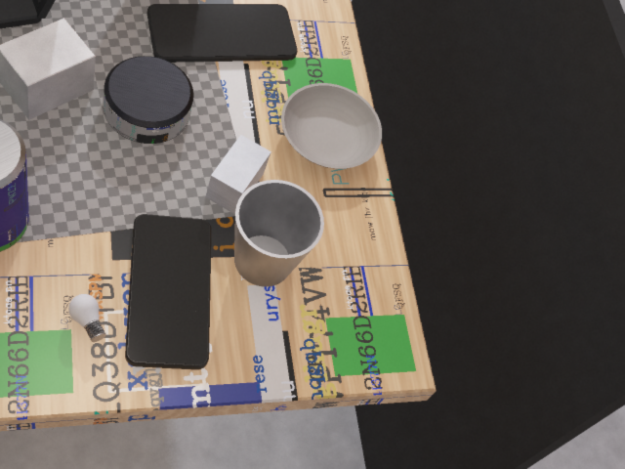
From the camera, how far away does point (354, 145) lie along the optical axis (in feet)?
3.174

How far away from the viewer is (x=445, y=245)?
4.386 feet

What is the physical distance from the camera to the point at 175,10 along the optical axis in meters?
0.994

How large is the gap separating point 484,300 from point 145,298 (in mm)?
540

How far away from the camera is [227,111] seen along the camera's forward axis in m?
0.956

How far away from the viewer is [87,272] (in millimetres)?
836

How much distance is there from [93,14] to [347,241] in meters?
0.354

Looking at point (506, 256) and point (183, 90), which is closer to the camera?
point (183, 90)

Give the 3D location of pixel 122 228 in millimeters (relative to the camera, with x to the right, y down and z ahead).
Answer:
(-173, -6, 865)

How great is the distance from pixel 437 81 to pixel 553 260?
396 mm

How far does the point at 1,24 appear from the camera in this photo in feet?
3.066

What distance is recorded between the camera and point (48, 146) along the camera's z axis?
889mm

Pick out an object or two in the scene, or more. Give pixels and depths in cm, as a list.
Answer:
- cup [274, 231]: 88.4 cm
- can [147, 100]: 89.7 cm

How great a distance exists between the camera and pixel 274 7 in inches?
40.49

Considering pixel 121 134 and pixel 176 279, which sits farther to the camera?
pixel 121 134

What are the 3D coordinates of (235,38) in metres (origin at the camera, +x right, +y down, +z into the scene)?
(-0.080, -0.205, 0.994)

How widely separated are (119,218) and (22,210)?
0.096 metres

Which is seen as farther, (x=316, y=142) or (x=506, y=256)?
(x=506, y=256)
